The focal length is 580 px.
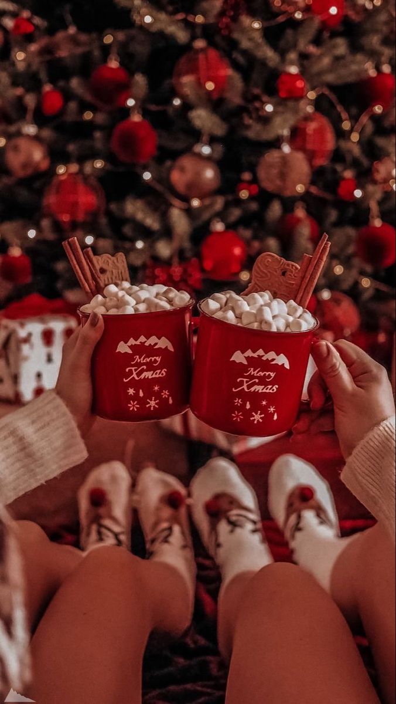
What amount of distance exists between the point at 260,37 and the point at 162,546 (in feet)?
4.66

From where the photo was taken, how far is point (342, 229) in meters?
1.79

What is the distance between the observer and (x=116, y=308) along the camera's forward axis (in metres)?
0.62

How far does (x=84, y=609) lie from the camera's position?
651 mm

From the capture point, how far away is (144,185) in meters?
1.91

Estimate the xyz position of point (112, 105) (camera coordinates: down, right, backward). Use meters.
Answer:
(-0.74, -0.26, -1.73)

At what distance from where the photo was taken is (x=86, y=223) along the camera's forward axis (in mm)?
1822

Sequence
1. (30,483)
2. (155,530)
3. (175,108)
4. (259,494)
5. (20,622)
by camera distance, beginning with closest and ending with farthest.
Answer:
(20,622) → (30,483) → (155,530) → (259,494) → (175,108)

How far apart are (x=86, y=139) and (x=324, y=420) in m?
1.49

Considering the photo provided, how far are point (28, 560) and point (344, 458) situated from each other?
49cm

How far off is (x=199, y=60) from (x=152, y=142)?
249 mm

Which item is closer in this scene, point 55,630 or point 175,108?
point 55,630

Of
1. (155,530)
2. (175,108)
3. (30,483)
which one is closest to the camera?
(30,483)

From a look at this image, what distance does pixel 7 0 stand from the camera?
172 centimetres

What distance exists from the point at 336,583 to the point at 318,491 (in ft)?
1.34

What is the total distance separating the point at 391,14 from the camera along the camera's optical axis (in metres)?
1.74

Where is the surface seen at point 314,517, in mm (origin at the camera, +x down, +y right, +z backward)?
(317, 223, -1107)

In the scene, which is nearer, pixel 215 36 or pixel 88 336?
pixel 88 336

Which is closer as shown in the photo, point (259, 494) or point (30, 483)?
point (30, 483)

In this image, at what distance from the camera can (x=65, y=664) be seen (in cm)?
58

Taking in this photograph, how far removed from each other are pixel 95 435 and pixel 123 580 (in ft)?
2.72

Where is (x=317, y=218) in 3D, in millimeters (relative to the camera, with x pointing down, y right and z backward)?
(-445, 400, -1929)

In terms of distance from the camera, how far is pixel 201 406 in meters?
0.65
